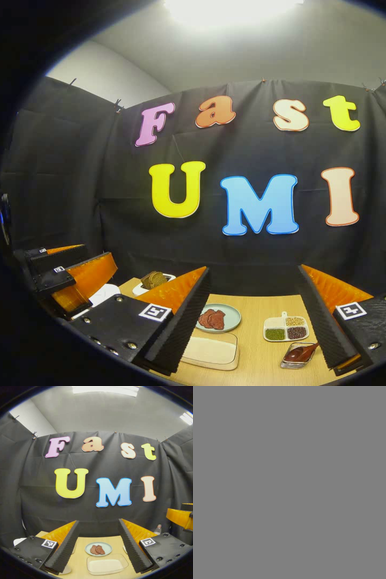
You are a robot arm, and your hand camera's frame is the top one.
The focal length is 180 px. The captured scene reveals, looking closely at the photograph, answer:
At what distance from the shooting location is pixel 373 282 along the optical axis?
1.169 feet

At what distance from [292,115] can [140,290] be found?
114.1 centimetres

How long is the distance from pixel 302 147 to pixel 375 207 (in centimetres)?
50.6

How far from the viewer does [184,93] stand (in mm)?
972

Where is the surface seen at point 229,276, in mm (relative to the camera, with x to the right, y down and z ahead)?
(146, 452, 722)

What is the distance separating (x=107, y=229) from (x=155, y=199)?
45.5 centimetres

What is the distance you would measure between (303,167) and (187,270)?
81.2 cm

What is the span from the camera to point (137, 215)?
940 mm

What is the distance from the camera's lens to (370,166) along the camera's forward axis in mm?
479

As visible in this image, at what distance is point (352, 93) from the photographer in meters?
0.536

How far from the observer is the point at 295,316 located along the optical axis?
40.9 cm

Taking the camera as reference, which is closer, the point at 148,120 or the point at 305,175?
the point at 305,175

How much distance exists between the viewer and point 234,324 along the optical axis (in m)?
0.453

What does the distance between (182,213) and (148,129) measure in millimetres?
615

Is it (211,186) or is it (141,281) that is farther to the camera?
(211,186)

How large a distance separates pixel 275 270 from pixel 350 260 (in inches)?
15.18

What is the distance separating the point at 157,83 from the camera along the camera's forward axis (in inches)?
79.37

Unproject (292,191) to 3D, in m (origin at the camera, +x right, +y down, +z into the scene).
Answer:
(0.424, -0.011, 0.649)

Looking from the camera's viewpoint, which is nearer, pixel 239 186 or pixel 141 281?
pixel 141 281

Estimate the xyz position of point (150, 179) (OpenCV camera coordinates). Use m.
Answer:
(-0.237, -0.080, 0.931)

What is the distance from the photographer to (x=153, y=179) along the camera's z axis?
3.023 feet
